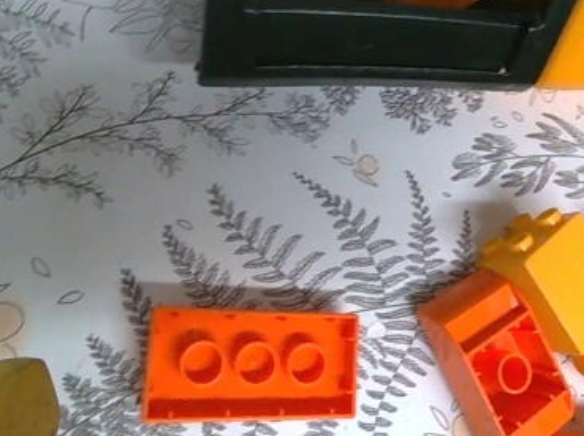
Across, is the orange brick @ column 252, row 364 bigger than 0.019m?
Yes.
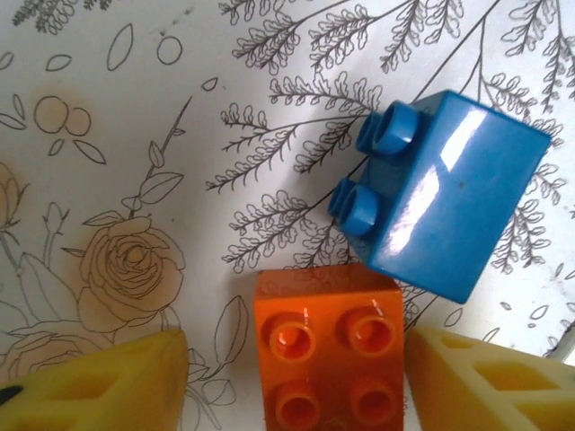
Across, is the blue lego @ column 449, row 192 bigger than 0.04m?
No.
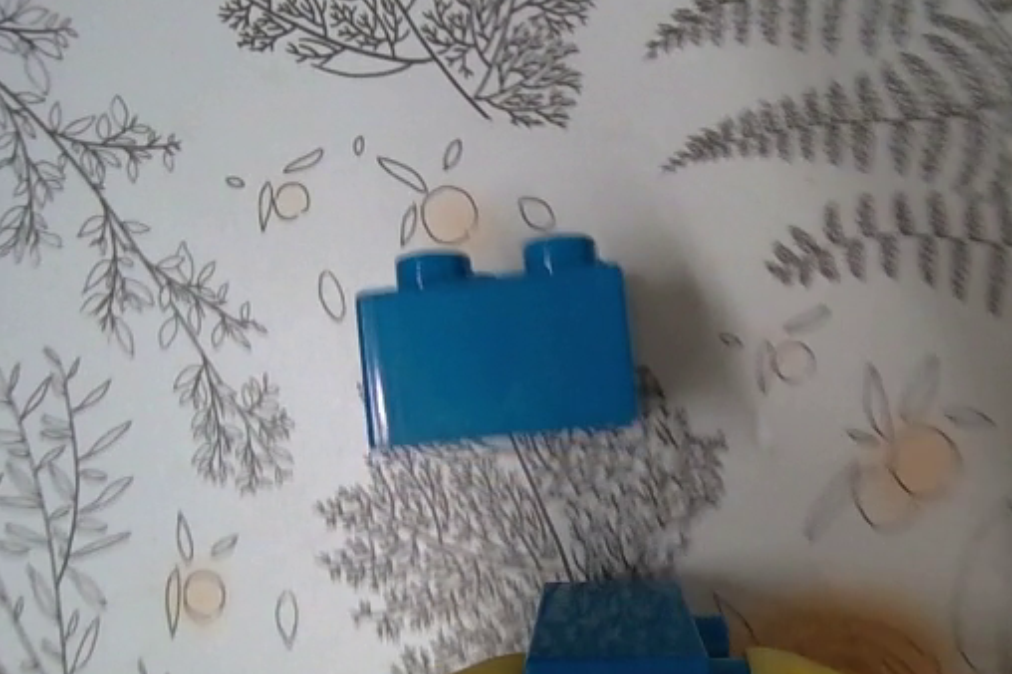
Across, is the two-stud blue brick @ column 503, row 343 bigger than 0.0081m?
Yes.
